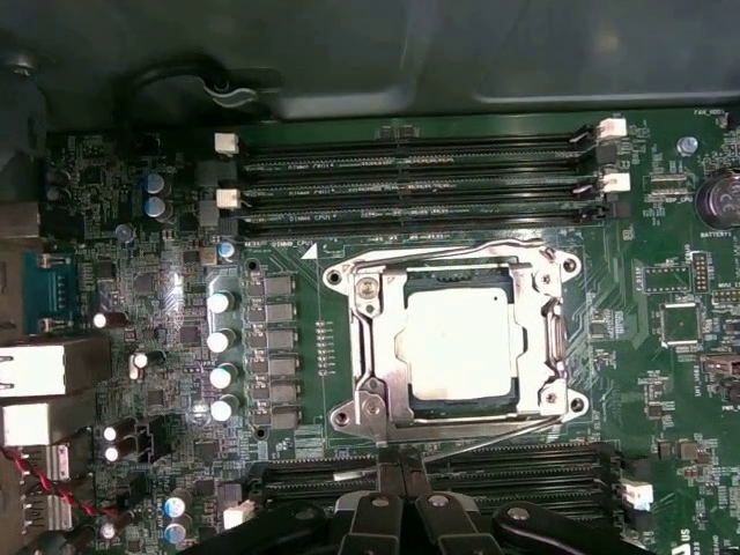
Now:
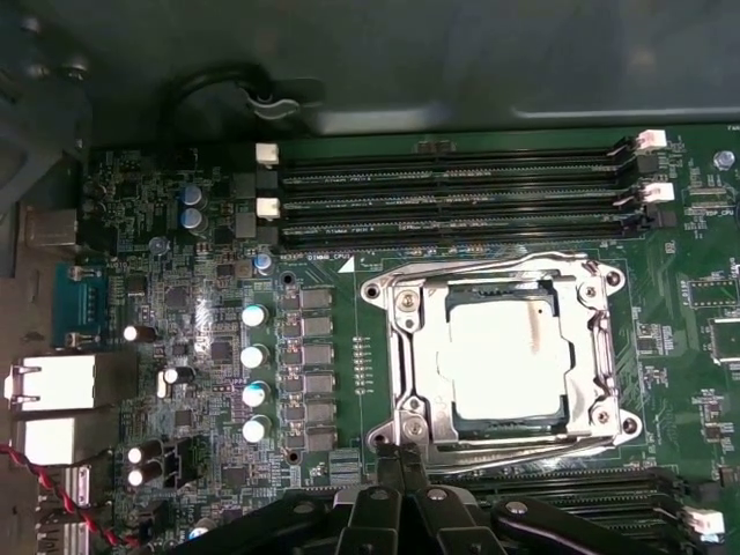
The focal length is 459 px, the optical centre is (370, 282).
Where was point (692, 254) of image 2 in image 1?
[648, 241]
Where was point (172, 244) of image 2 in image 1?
[139, 231]
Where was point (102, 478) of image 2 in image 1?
[82, 451]
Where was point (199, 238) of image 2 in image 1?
[165, 225]
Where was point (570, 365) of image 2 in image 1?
[523, 350]
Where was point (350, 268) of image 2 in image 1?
[313, 255]
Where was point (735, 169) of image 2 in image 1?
[698, 155]
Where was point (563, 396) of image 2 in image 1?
[515, 378]
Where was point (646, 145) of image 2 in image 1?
[606, 134]
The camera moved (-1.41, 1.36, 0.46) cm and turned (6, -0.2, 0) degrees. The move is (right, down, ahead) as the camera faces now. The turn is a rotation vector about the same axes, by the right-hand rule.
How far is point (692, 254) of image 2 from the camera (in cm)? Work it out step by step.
In image 1: (648, 241)
Lens distortion: small
Corrected for the turn = (648, 241) rotated by (-6, 0.2, 0) degrees = (649, 289)
Shift in x = 649 - 692 = -43 px
Pixels from centre = 649 - 370 = 279 px
Depth = (focal length × move right - pixels from centre × move ahead) / shift = (459 × (-1.41) - 279 × 0.46) / (-43) = (-647.19 - 128.34) / (-43) = -775.53 / (-43) = 18.0 cm
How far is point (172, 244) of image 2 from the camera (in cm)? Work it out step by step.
In image 1: (139, 231)
Lens distortion: small
Corrected for the turn = (139, 231) rotated by (-6, 0.2, 0) degrees = (142, 279)
Shift in y = 279 - 244 = 35 px
Pixels from centre = 279 - 282 = -3 px
Depth = (focal length × move down - pixels from centre × move ahead) / shift = (459 × 1.36 - (-3) × 0.46) / 35 = (624.24 - (-1.38)) / 35 = 625.62 / 35 = 17.9 cm
